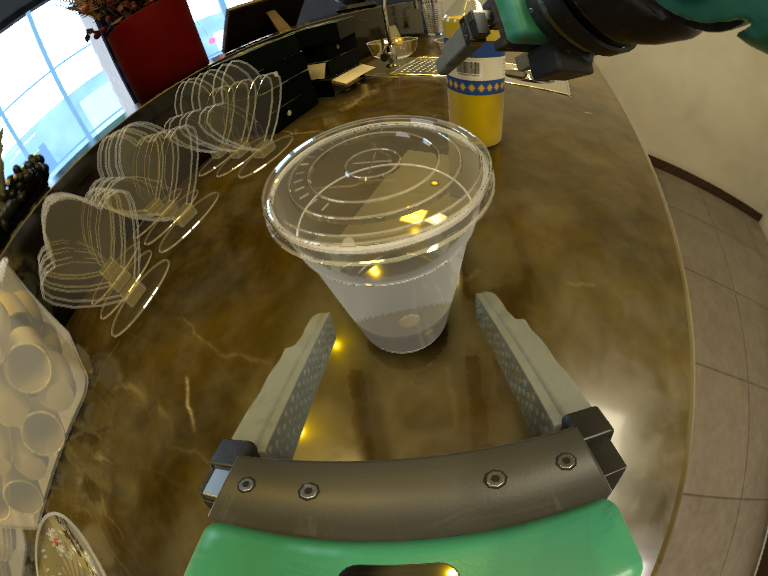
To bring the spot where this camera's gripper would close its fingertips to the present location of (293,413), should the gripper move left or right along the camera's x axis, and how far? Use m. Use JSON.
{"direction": "left", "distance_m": 0.043}

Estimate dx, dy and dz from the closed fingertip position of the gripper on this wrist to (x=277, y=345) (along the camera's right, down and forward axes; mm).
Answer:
(-90, 27, 45)

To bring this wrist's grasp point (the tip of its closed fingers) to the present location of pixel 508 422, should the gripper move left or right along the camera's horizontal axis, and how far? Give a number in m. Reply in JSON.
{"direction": "right", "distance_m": 0.063}

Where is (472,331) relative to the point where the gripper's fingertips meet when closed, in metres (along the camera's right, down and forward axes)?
(0.048, 0.013, 0.028)

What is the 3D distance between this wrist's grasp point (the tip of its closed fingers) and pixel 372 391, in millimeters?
54

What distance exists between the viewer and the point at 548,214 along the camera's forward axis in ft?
0.81

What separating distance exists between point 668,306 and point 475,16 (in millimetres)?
262

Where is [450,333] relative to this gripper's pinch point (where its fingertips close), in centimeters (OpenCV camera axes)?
(3.3, 1.4, 3.0)

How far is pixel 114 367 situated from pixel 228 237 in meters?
0.20

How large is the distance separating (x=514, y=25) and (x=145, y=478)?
1.338 ft

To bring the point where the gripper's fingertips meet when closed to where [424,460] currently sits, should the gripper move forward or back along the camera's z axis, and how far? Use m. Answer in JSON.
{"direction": "back", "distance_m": 0.112}

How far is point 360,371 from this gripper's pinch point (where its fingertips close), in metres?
0.05

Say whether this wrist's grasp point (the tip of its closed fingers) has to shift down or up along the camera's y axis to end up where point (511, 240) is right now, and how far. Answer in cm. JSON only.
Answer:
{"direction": "up", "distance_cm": 5.6}

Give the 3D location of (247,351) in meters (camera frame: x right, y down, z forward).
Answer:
(-0.105, 0.049, 0.212)

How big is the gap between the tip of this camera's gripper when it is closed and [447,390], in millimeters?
55

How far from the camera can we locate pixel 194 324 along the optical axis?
9.30 inches

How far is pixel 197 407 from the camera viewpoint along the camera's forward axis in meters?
0.19

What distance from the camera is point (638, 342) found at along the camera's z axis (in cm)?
16.3

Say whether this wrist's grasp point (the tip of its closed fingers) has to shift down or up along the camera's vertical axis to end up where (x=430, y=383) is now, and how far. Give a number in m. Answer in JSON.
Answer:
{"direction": "down", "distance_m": 0.043}

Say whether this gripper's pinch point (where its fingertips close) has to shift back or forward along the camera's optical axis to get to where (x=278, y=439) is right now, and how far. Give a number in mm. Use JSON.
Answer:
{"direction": "back", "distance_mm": 83}
